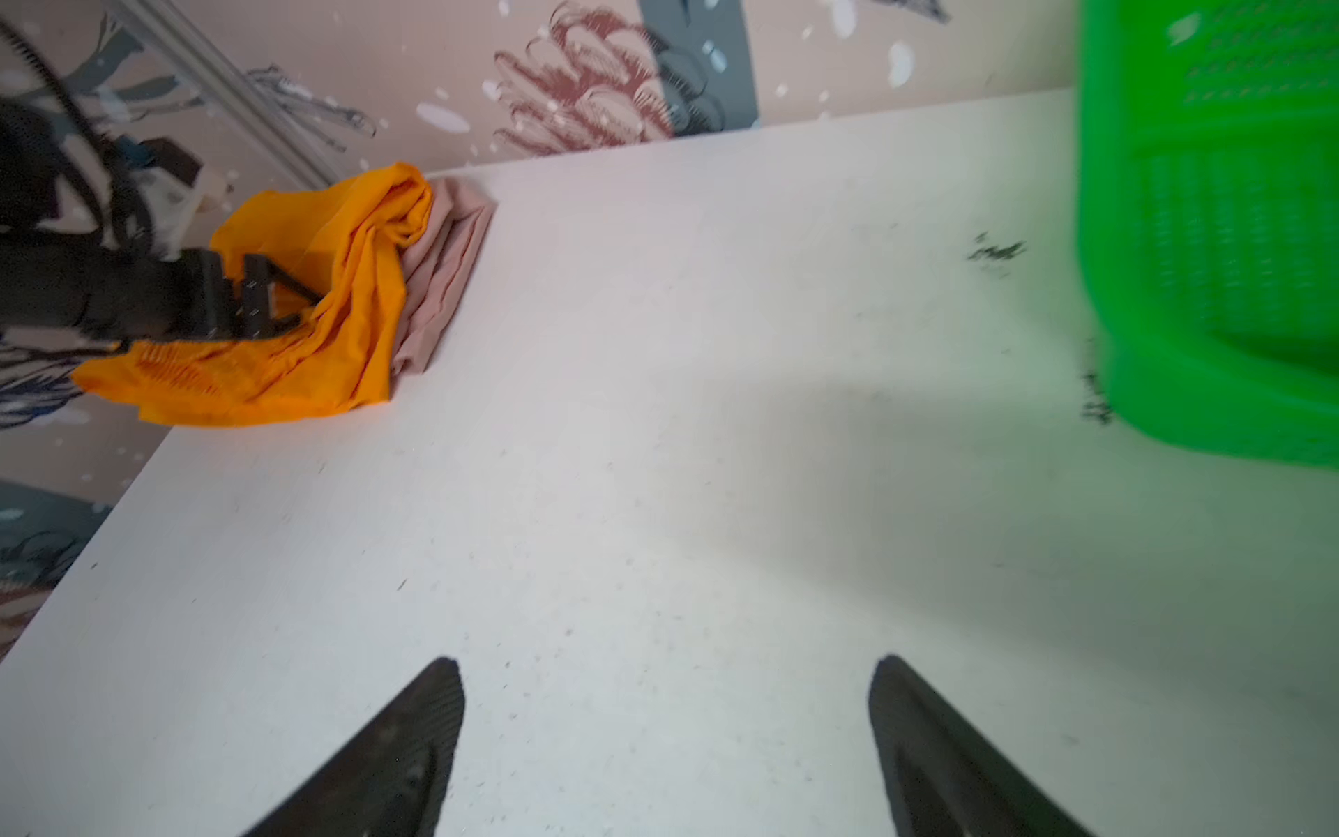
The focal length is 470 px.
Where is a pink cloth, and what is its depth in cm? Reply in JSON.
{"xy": [439, 257], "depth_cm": 48.8}
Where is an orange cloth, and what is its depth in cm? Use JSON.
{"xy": [337, 234], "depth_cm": 43.6}
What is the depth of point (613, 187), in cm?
44.8
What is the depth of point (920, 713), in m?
0.077
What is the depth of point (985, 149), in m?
0.323
